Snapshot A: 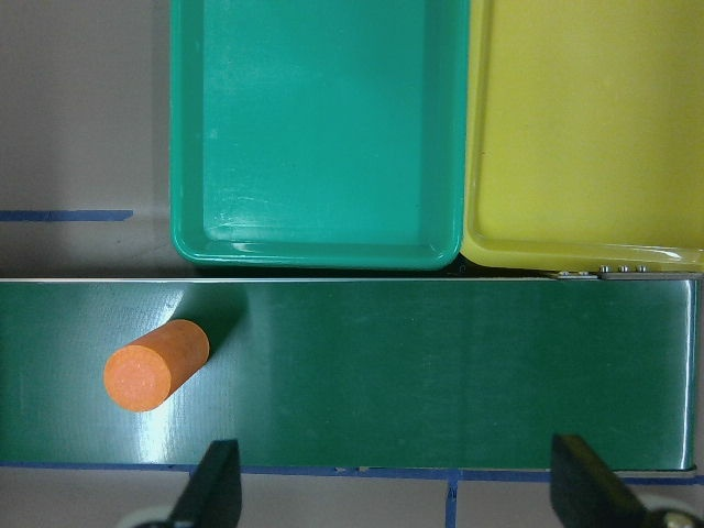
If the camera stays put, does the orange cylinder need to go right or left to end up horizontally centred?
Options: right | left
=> right
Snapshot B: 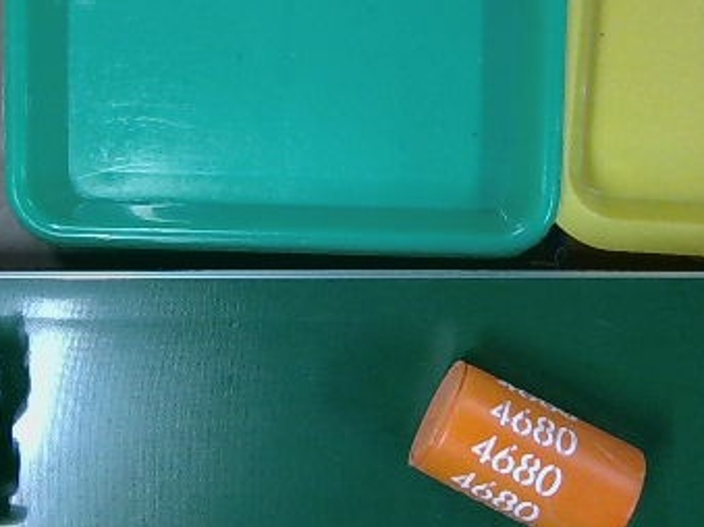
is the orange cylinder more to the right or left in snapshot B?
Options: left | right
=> right
